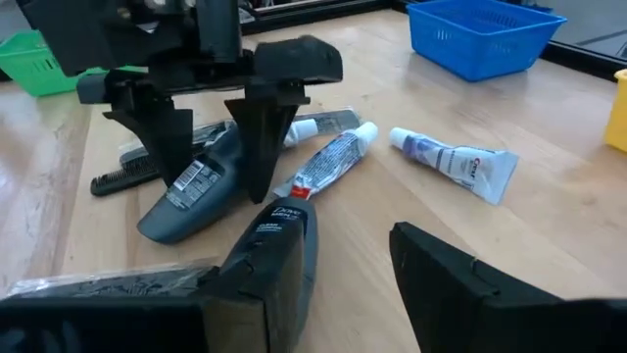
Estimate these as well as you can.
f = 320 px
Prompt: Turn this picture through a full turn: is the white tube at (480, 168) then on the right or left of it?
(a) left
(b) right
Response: b

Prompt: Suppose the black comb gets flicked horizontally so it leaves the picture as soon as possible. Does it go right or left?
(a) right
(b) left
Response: b

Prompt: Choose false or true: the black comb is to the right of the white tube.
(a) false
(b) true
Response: a

